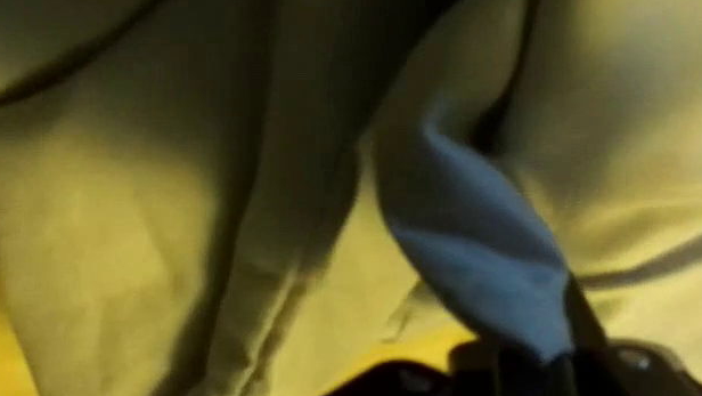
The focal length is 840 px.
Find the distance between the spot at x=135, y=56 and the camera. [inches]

7.7 in.

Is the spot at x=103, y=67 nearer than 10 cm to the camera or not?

no

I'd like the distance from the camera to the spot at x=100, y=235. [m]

Looks like 0.214 m.

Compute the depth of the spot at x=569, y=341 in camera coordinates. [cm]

Around 13.5 cm.

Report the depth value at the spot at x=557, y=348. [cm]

I'd estimate 13.1 cm.

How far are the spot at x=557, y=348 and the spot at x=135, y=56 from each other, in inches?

Straight line: 4.7 in.

